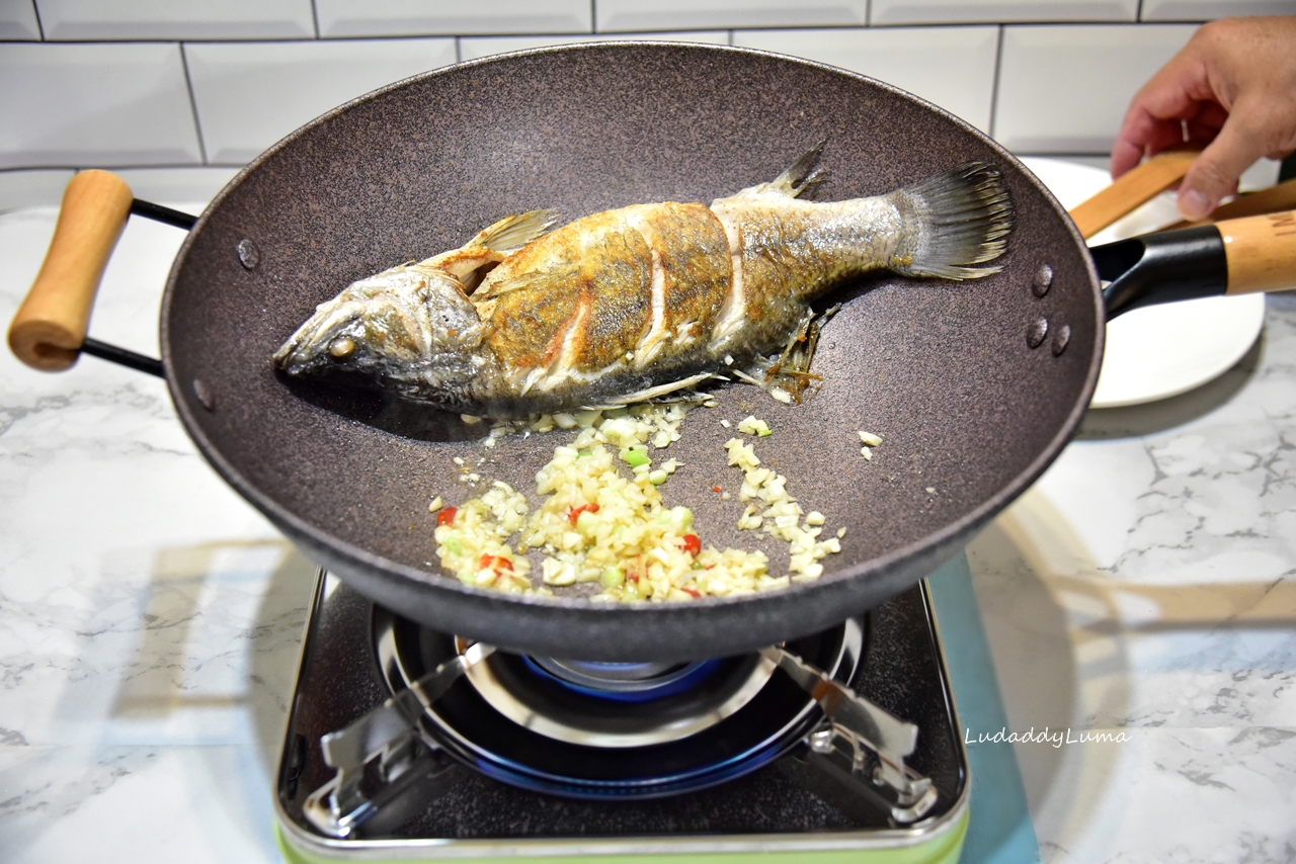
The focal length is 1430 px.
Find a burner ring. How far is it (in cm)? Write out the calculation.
Pixel: (617, 716)
Edges: (388, 685), (819, 720)
Apparent span = √((819 - 388)² + (720 - 685)²) = 432 px
Real span ≈ 15.7 cm
Distance = focal length · real span / apparent span = 1430 · 15.7 / 432 = 52.0 cm
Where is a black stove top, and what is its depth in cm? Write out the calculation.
Pixel: (615, 745)
Edges: (288, 735), (957, 740)
Apparent span = √((957 - 288)² + (740 - 735)²) = 669 px
Real span ≈ 24.0 cm
Distance = focal length · real span / apparent span = 1430 · 24.0 / 669 = 51.3 cm
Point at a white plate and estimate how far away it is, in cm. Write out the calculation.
Pixel: (1157, 329)
Edges: (1064, 161), (1199, 386)
Apparent span = √((1199 - 1064)² + (386 - 161)²) = 262 px
Real span ≈ 12.9 cm
Distance = focal length · real span / apparent span = 1430 · 12.9 / 262 = 70.4 cm
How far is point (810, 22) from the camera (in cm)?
79.7
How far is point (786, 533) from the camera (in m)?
0.576
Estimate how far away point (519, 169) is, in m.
0.660
